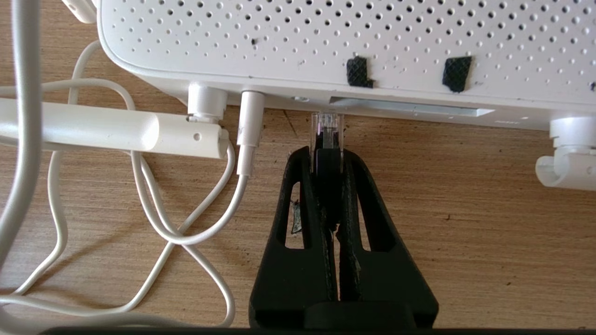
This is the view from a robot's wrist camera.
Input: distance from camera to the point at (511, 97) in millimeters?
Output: Around 110 mm
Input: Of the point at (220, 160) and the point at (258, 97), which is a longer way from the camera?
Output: The point at (220, 160)
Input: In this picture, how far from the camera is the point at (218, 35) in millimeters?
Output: Around 109 mm
